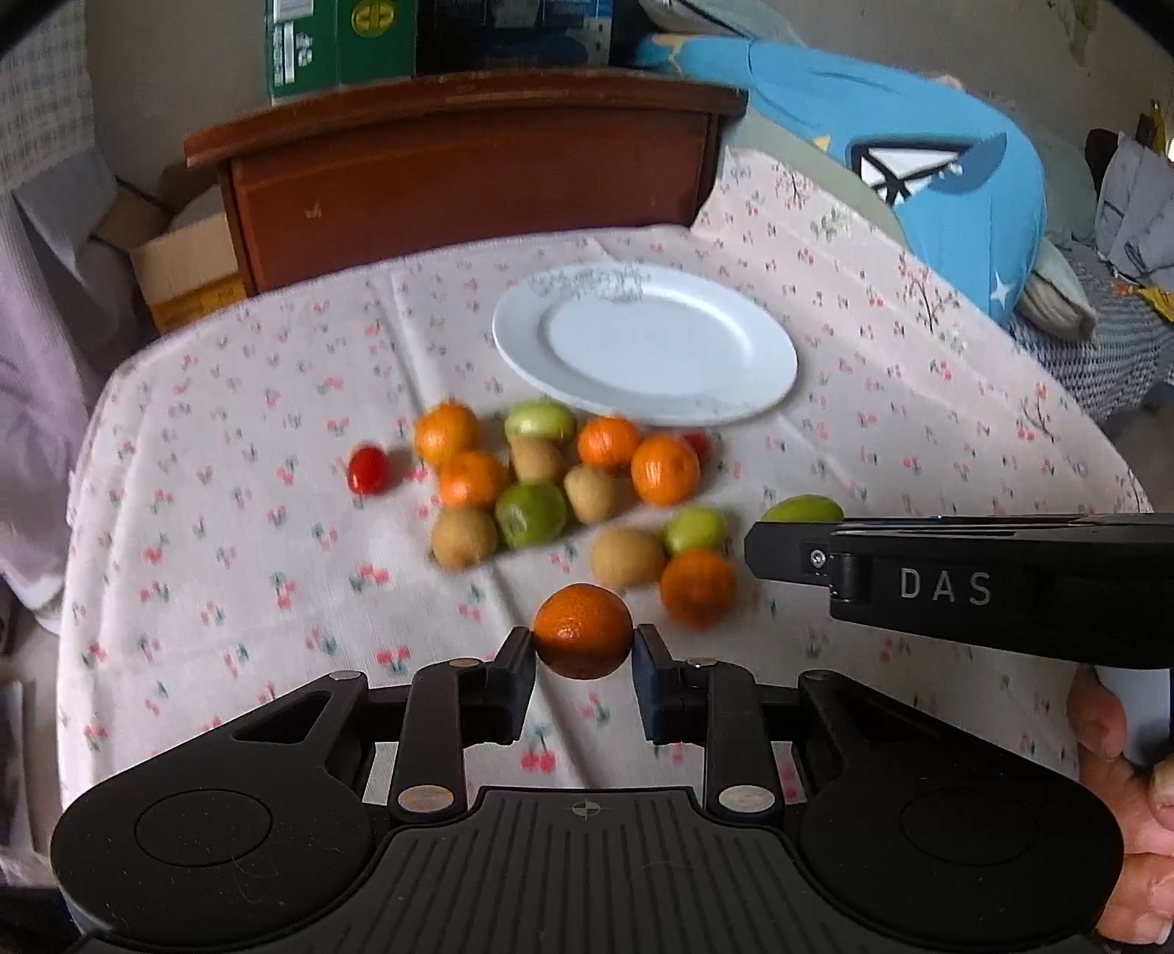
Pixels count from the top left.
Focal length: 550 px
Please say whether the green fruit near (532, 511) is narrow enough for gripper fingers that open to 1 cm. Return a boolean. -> False
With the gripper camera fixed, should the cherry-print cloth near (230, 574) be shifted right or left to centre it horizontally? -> Right.
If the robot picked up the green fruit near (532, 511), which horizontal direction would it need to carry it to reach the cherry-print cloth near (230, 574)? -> Left.
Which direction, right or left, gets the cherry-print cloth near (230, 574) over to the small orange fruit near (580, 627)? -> Right.
